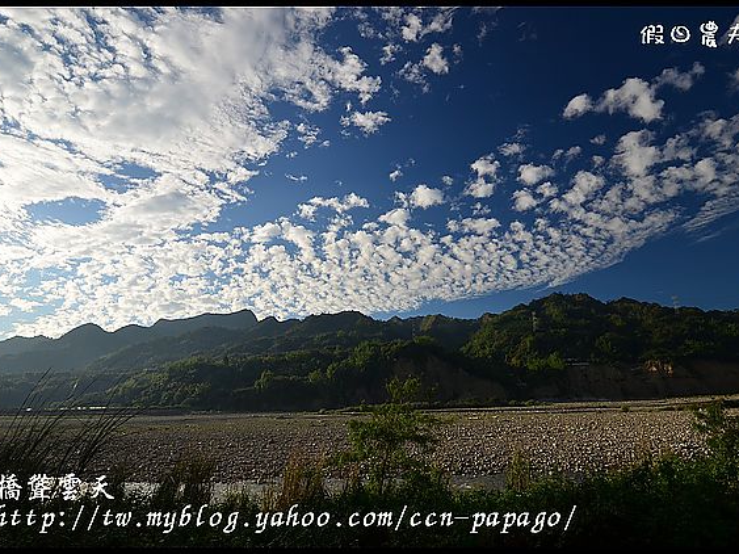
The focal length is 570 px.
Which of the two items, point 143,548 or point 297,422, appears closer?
point 143,548

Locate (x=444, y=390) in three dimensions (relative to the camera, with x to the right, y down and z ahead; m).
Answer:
(10.19, 15.54, 76.90)

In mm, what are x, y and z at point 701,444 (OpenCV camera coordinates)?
(11637, 5887, 19726)

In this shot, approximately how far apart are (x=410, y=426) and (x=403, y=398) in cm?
58

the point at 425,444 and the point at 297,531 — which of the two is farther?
the point at 425,444

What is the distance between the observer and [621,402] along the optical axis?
7147 cm

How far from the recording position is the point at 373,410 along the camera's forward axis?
9.90m

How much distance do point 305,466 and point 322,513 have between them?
1.74m

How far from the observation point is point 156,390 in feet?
261

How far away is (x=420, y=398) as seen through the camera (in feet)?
34.9

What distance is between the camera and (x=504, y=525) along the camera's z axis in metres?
6.69

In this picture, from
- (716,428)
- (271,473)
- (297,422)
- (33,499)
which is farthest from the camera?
(297,422)

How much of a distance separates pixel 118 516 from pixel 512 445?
19.0m

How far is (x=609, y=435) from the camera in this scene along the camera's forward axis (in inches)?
1061

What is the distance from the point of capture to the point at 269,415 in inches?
2361

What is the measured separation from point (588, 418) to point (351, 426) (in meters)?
34.4

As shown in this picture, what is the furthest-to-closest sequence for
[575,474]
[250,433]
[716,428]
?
[250,433] > [575,474] > [716,428]

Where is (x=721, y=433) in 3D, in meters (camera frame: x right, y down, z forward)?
(5.68, 2.54, 9.08)

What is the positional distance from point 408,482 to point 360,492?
0.79 meters

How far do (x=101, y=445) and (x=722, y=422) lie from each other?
9920 millimetres

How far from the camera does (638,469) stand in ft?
26.9

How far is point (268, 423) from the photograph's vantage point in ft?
148
